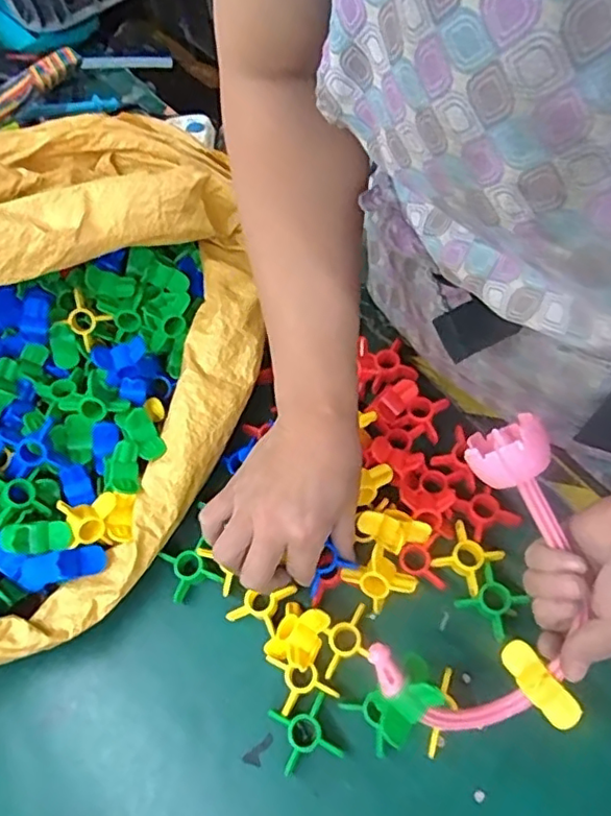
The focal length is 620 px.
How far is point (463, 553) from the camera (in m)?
0.481
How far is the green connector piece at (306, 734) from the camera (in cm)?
43.7
